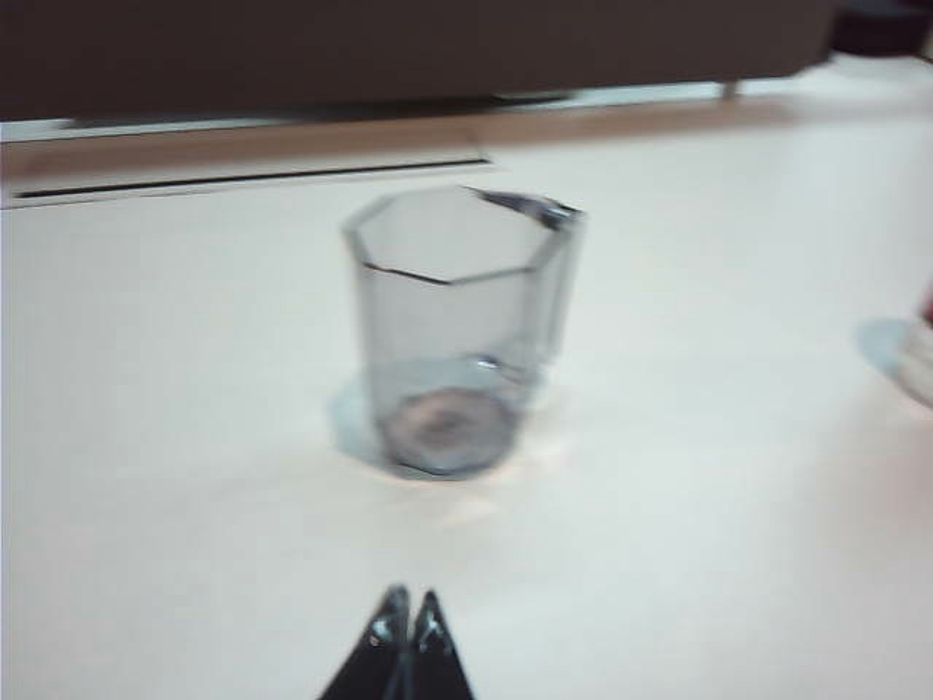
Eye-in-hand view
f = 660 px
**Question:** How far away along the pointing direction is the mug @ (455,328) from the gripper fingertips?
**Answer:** ~146 millimeters

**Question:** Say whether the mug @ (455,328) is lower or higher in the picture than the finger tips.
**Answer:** higher

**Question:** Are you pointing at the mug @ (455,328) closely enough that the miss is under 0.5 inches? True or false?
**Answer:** false

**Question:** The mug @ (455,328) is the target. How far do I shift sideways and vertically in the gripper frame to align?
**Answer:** 1 millimeter left; 28 millimeters down

